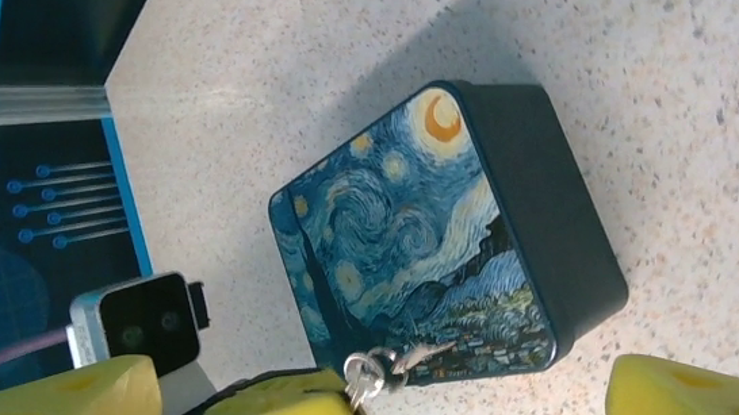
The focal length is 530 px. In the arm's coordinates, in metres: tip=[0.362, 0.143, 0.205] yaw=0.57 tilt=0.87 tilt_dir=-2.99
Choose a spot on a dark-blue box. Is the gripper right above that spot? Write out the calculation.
Dark-blue box: pixel (445, 226)
Where the gripper would land: (718, 219)
Offset right in the picture ~ -0.086 m
Offset up in the picture ~ -0.004 m
Picture right, in the arm's axes = (cos(yaw), sin(yaw)) = (cos(0.57), sin(0.57)) = (0.842, 0.540)
Picture up, in the arm's axes = (-sin(yaw), cos(yaw)) = (-0.540, 0.842)
Move = offset right * picture right + offset up * picture up = -0.086 * (0.842, 0.540) + (-0.004) * (-0.540, 0.842) = (-0.070, -0.050) m
Goal = tip + move = (0.362, 0.143) + (-0.070, -0.050) = (0.292, 0.093) m
Distance to move = sqrt((-0.070)**2 + (-0.050)**2) = 0.086 m
Lined up (within 0.02 m)? 0.086 >= 0.02, so no
